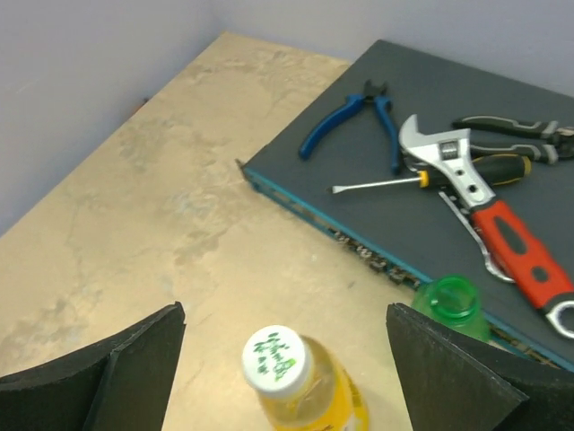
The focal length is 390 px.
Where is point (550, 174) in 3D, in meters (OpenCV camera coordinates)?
(0.266, -0.041, 0.387)

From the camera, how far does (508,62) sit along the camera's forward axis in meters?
0.477

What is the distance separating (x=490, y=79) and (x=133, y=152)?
0.513 metres

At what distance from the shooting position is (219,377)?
1.275 feet

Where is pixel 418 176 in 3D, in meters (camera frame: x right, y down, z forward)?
(0.140, -0.042, 0.414)

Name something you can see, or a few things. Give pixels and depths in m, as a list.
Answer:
- yellow bottle (312, 395): 0.183 m
- green bottle (449, 301): 0.237 m

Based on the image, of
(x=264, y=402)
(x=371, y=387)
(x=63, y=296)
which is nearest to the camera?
(x=264, y=402)

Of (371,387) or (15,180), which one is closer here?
(371,387)

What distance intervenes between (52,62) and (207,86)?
228 millimetres

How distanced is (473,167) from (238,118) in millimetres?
356

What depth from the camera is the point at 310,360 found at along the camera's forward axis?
17.5 centimetres

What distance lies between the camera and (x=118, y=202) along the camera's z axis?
555 millimetres

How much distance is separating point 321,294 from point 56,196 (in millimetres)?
439

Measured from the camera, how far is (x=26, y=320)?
18.73 inches

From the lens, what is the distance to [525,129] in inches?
16.25

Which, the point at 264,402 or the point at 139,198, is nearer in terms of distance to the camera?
the point at 264,402

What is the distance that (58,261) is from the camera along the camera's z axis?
0.516m

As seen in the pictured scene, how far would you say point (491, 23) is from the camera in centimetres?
45.5
